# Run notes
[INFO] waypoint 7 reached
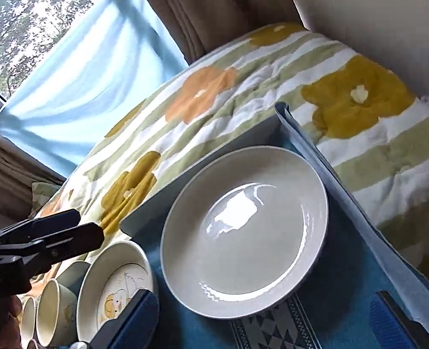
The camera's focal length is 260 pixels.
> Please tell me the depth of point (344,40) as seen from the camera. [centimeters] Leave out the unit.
79.6
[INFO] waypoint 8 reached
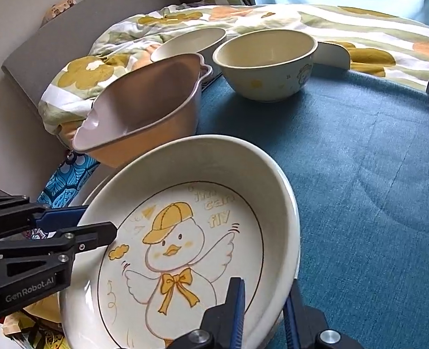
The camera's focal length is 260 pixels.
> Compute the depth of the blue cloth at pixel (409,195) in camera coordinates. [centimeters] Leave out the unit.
15.8
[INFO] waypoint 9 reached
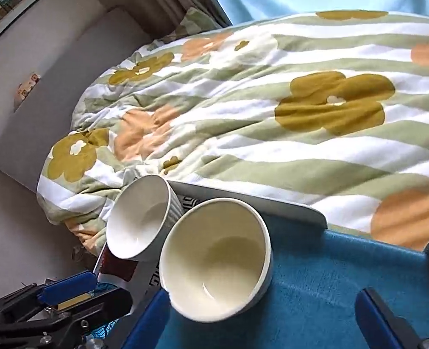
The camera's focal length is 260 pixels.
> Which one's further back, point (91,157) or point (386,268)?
point (91,157)
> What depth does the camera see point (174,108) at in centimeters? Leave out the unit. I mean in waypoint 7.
90.3
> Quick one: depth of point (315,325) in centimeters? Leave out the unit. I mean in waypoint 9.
18.4
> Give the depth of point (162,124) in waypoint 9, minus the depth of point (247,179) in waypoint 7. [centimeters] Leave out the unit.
54.9
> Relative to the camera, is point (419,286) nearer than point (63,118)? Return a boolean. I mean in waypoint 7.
true
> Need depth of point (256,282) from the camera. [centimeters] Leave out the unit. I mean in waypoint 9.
22.3
